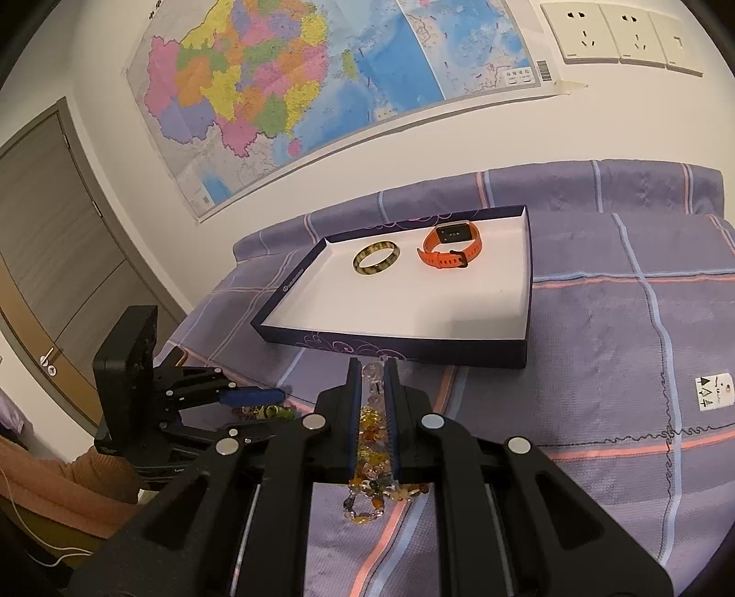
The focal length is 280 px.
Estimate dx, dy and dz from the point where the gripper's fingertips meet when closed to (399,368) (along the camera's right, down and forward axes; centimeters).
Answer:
(2.3, 2.2, 9.4)

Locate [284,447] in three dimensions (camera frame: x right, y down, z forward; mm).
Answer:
(-22, 39, 63)

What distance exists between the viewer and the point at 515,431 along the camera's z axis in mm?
142

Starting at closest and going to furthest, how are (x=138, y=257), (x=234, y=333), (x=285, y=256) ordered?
(x=234, y=333) → (x=285, y=256) → (x=138, y=257)

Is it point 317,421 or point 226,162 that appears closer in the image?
point 317,421

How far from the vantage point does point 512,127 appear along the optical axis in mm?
292

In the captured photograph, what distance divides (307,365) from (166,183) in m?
0.866

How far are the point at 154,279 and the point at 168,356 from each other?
1125 mm

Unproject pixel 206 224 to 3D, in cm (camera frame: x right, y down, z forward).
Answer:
(-50.9, -22.4, 75.5)

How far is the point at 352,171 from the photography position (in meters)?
0.450

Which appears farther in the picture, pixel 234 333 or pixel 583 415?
pixel 234 333

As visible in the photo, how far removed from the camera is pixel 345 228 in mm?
502

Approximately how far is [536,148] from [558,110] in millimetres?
66

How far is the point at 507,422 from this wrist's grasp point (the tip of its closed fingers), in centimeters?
9.7

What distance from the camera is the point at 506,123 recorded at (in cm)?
29.2

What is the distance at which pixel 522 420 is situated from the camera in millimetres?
145

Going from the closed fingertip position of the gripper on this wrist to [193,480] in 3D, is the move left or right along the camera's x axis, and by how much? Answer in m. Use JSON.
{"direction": "left", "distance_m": 0.044}

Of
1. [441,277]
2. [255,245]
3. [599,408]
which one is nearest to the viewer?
[599,408]

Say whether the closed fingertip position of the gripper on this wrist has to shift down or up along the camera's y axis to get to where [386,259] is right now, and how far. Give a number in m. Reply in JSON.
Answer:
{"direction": "up", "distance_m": 0.080}

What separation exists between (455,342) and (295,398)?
0.156 meters

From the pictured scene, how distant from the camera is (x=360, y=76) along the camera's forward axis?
1.045ft

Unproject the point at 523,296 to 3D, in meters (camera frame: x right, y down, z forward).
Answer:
(0.132, 0.001, 0.218)

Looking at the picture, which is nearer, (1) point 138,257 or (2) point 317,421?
(2) point 317,421

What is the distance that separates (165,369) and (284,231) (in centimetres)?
42.5

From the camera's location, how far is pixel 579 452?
0.359ft

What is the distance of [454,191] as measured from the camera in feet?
1.230

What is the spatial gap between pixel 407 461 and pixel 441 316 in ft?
0.628
